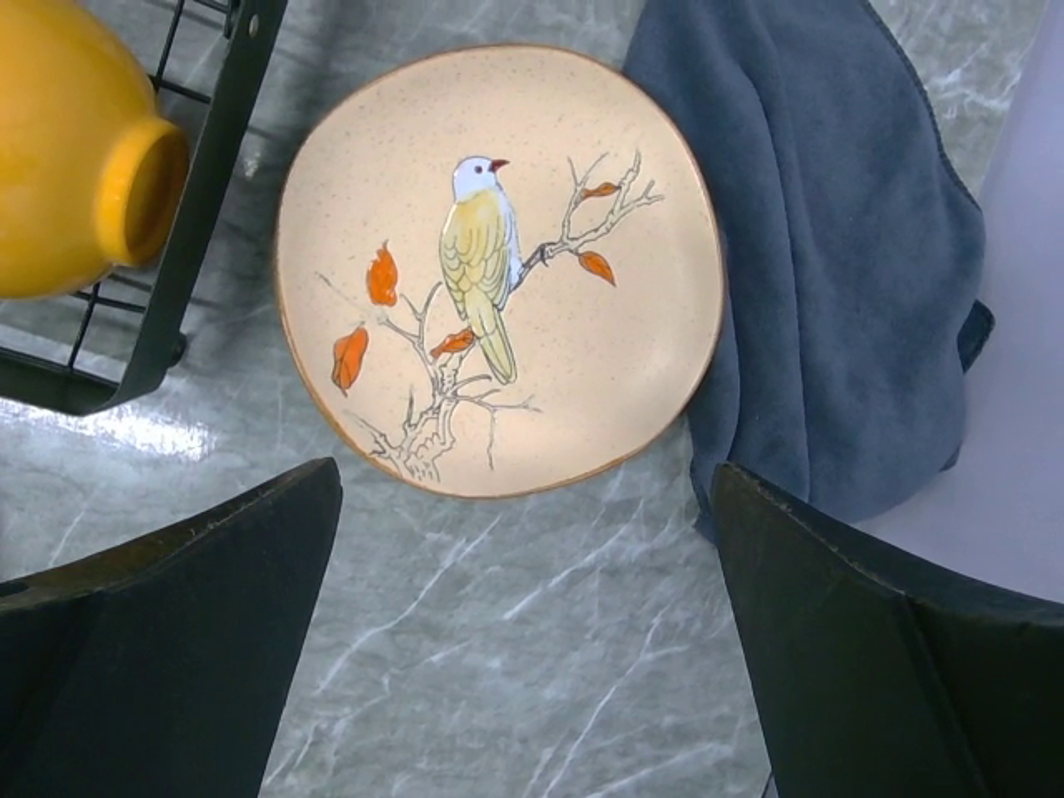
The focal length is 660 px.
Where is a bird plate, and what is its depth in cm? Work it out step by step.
Pixel: (501, 270)
Endpoints: (444, 53), (552, 485)
Size in the image = sqrt((552 - 444)**2 + (485 - 53)**2) = 445 px
True size ~ 19.5 cm
Distance = focal length * true size / size in the image = 660 * 19.5 / 445 = 28.9 cm
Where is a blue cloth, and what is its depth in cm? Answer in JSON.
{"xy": [833, 389], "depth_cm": 33.7}
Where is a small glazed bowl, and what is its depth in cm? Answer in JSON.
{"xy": [93, 167], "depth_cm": 20.1}
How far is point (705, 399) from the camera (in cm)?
32.6
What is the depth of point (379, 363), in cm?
30.2
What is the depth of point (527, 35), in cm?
30.5
